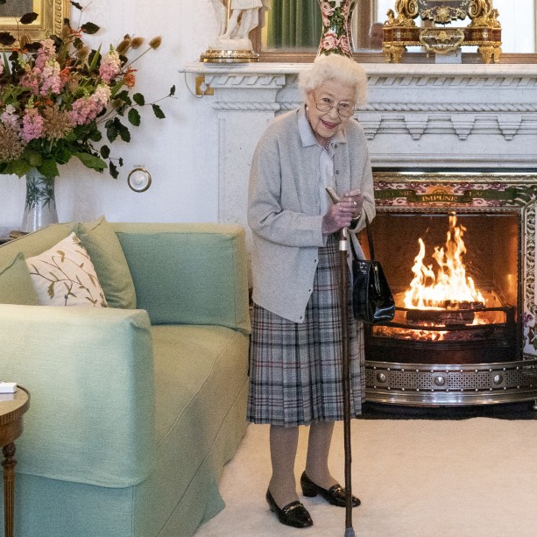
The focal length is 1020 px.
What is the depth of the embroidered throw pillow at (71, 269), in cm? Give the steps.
Edge pixels: (72, 231), (101, 307)
Actual span ≈ 24.5 cm
Apparent span = √((101 - 72)² + (307 - 231)²) = 81 px
Distance = focal length · actual span / apparent span = 1020 · 24.5 / 81 = 308.5 cm
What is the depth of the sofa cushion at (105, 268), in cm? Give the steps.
Edge pixels: (90, 221), (130, 309)
Actual span ≈ 33.2 cm
Apparent span = √((130 - 90)² + (309 - 221)²) = 97 px
Distance = focal length · actual span / apparent span = 1020 · 33.2 / 97 = 349.1 cm
